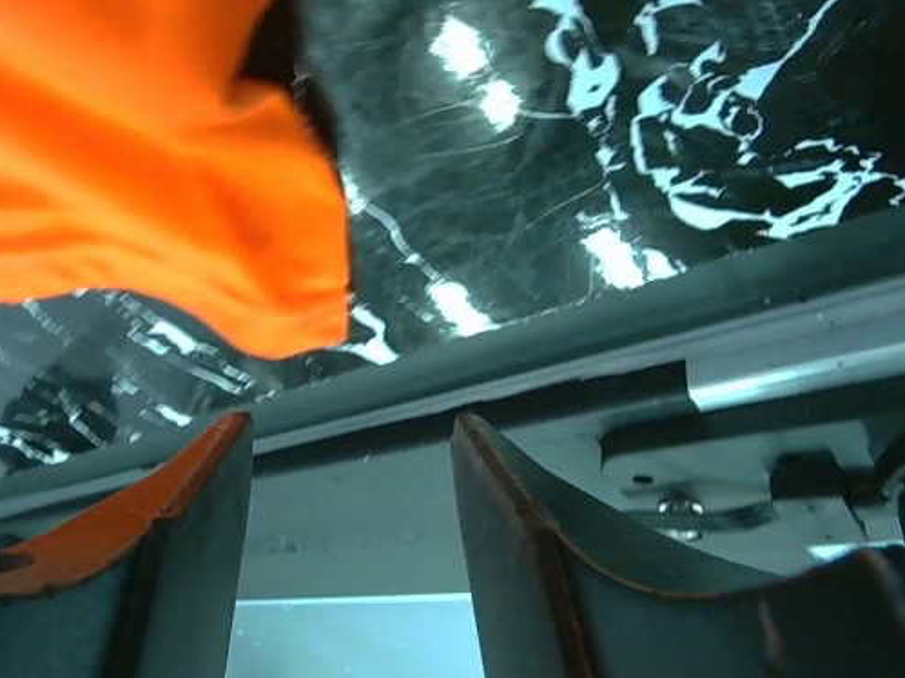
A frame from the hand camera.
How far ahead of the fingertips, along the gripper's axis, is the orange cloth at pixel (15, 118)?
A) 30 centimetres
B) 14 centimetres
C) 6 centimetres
C) 6 centimetres

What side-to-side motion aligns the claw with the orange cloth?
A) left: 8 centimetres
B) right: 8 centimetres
A) left: 8 centimetres

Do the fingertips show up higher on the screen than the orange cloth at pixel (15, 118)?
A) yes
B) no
B) no

